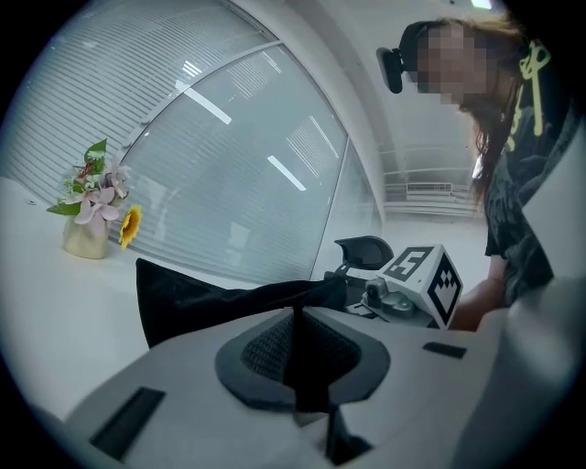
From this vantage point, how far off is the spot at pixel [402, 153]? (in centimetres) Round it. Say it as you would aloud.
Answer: One hundred ninety centimetres
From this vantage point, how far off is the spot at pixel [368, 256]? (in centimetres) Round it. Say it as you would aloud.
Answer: Sixty centimetres
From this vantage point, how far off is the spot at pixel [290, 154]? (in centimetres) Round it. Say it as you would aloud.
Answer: Seventy-one centimetres
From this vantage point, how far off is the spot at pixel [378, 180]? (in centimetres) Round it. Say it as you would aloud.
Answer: Two hundred fifteen centimetres
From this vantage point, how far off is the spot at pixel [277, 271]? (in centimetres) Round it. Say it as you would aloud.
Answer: Seventy-two centimetres
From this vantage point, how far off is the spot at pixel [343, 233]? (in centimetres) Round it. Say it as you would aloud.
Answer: One hundred twenty-three centimetres
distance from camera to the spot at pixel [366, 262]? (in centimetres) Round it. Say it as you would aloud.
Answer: Sixty-one centimetres
